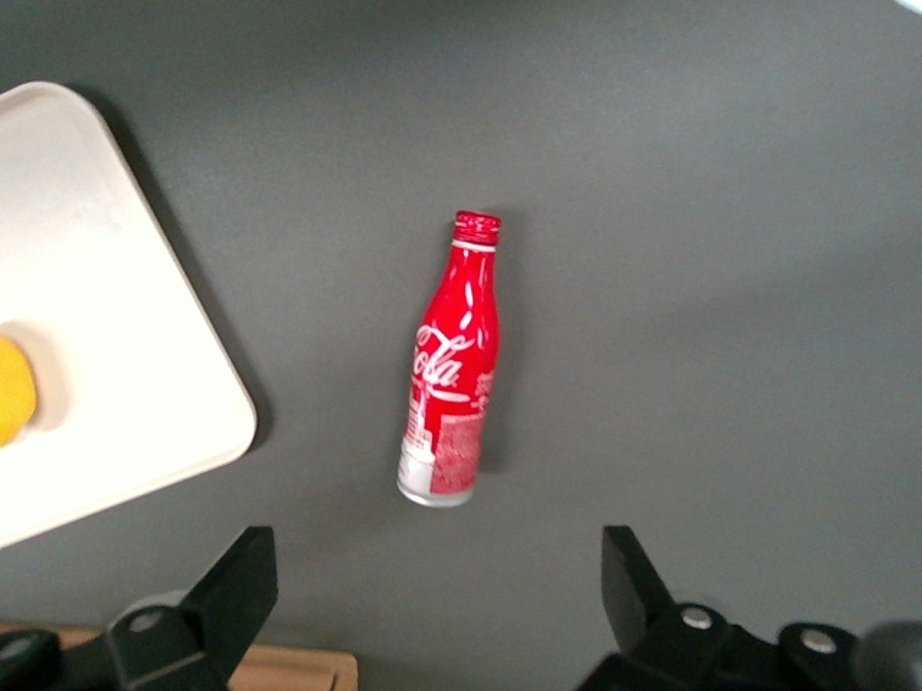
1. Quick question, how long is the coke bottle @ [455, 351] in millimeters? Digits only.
184
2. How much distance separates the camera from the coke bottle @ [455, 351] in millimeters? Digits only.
327
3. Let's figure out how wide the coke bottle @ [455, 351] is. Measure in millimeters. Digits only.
50
